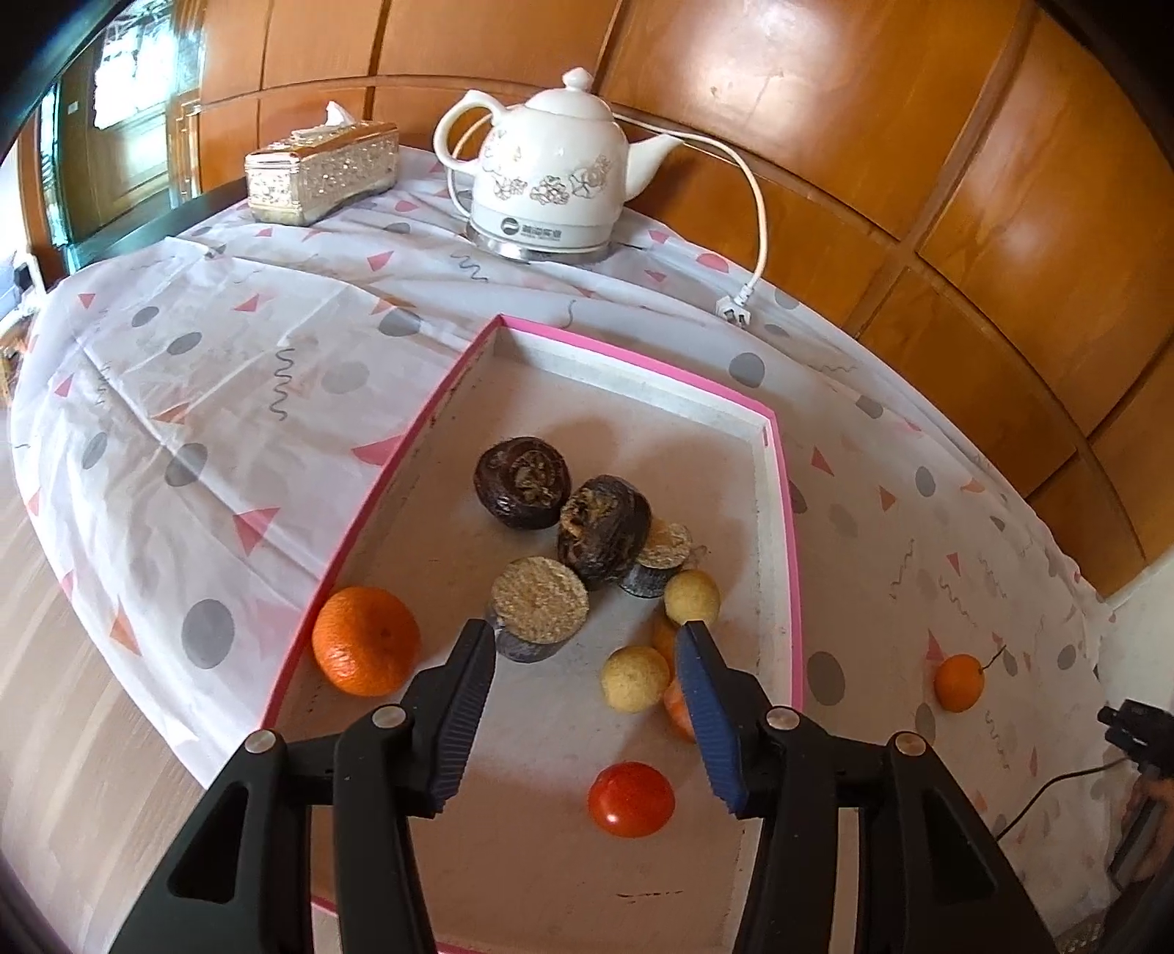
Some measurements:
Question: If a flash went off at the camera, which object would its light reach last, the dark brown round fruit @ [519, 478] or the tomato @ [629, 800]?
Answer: The dark brown round fruit.

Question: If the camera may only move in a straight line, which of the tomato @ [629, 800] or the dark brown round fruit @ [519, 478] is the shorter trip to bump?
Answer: The tomato.

